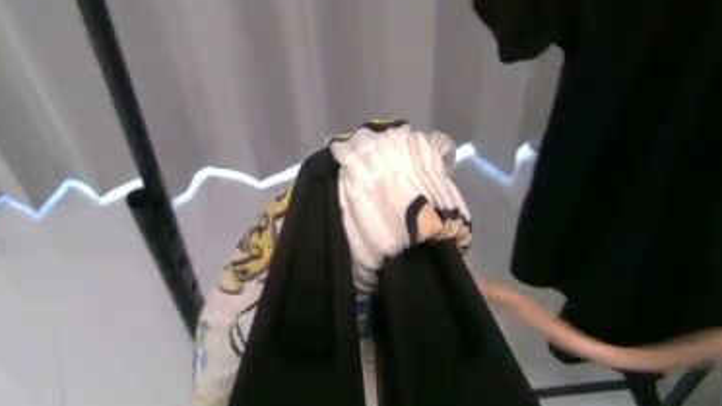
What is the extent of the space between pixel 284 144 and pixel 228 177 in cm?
20.2

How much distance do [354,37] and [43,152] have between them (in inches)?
30.72

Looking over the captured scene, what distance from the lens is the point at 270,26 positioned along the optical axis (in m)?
1.202

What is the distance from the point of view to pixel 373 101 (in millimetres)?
1389

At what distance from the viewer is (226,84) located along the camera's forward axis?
1310 mm

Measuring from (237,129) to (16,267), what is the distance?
2.017 ft

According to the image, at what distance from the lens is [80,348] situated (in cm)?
129.6

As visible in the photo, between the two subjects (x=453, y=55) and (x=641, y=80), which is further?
(x=453, y=55)

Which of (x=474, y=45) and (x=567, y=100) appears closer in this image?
(x=567, y=100)

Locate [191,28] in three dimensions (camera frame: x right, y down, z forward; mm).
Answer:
(-328, -340, 1189)

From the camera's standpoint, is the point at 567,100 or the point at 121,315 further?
the point at 121,315

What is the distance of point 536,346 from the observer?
130.6 centimetres

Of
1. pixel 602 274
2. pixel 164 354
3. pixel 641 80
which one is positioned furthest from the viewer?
pixel 164 354

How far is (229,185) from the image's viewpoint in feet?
5.151

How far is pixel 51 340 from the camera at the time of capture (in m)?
1.304

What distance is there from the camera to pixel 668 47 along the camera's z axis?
0.604m

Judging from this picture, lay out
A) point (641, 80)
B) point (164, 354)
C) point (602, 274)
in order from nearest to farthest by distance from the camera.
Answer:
point (641, 80) → point (602, 274) → point (164, 354)

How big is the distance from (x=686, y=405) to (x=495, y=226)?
523 millimetres

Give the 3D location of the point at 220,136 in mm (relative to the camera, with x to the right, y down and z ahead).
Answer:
(-325, -154, 1438)

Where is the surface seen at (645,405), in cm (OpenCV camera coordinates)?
(51.0, 36.3, 120.8)

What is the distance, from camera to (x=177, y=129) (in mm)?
1384

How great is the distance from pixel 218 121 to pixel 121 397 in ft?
2.017

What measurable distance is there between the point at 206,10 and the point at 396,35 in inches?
14.78
